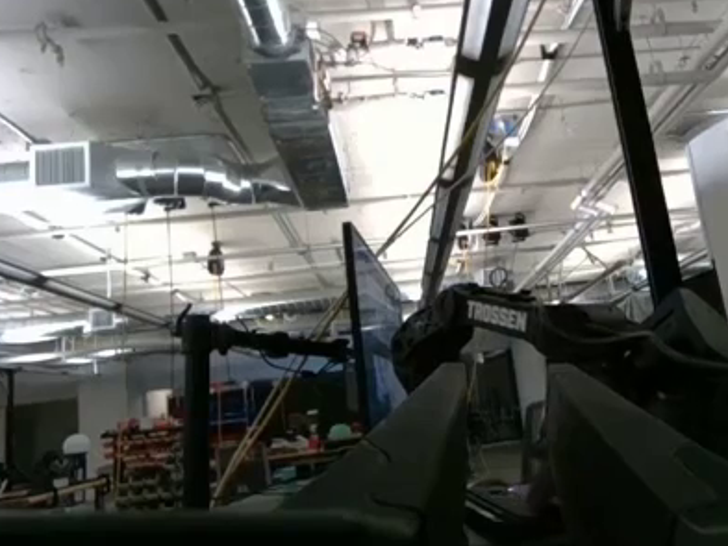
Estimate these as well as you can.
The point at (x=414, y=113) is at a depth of 11 feet.
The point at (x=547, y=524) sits 2 feet from the camera.
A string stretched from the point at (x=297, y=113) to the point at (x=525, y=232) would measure 9 feet.
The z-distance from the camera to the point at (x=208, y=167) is 11 feet.
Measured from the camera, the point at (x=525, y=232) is 16 feet away.
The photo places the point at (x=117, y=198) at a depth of 11 feet.
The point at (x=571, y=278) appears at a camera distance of 16 feet.
